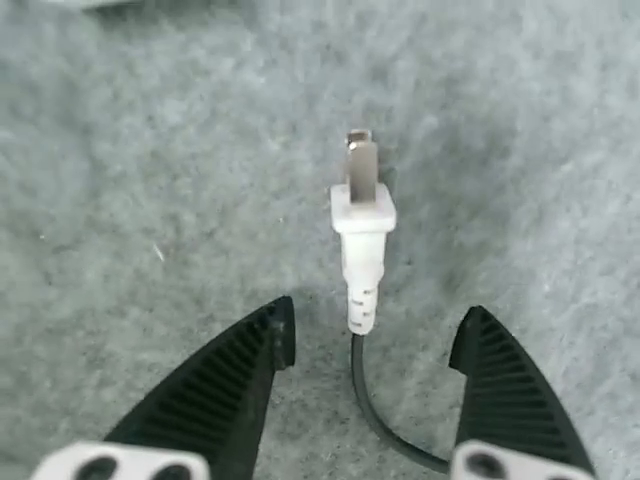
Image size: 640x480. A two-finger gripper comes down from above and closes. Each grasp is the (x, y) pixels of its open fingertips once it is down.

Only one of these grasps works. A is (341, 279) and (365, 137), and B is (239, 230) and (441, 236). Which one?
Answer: B

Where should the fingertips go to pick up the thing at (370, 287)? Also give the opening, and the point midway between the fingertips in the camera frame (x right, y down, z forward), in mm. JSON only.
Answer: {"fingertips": [[278, 232], [408, 236]], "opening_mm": 37, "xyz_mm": [5, -2, 124]}

